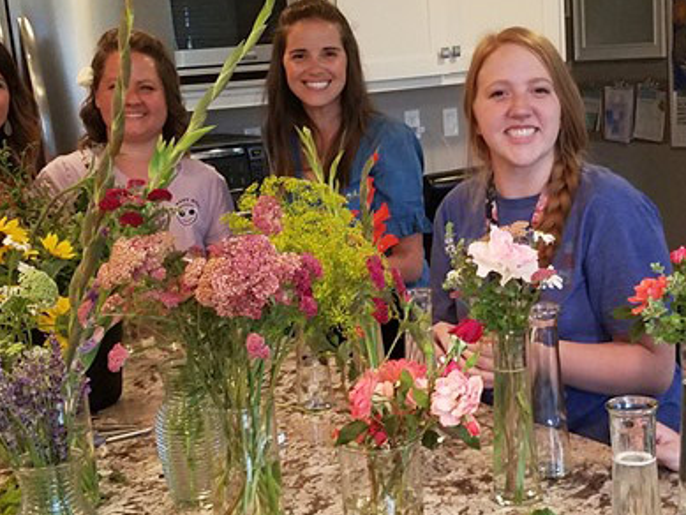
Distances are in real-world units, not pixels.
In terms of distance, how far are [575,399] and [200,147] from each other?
1.89 m

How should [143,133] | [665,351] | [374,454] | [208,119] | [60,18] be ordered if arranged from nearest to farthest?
[374,454] → [665,351] → [143,133] → [60,18] → [208,119]

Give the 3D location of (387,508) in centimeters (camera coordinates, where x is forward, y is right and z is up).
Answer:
(111, 5, -26)

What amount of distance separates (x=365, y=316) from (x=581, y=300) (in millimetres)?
617

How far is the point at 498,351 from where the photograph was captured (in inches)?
51.2

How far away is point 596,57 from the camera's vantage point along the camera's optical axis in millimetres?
5268

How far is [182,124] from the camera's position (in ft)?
8.39

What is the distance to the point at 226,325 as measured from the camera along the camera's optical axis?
3.77 ft

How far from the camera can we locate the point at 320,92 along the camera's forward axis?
2568mm

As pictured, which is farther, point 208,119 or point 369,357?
point 208,119

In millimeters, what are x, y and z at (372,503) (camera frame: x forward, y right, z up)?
(1110, 32, -258)

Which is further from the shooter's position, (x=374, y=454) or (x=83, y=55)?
(x=83, y=55)

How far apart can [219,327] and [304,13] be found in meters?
1.60

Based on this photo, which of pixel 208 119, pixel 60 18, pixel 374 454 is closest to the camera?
pixel 374 454

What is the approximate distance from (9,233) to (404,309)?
1.70 feet

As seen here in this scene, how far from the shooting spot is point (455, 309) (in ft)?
6.35

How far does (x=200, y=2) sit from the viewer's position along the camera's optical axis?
3373mm

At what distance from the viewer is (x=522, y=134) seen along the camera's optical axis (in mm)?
1794

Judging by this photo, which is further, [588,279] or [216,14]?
[216,14]

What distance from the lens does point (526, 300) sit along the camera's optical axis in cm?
125

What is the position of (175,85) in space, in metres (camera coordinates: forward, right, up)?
(2.52, -0.40, 0.41)

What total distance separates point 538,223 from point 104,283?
910 millimetres

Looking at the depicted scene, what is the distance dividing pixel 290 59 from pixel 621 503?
1.75 m
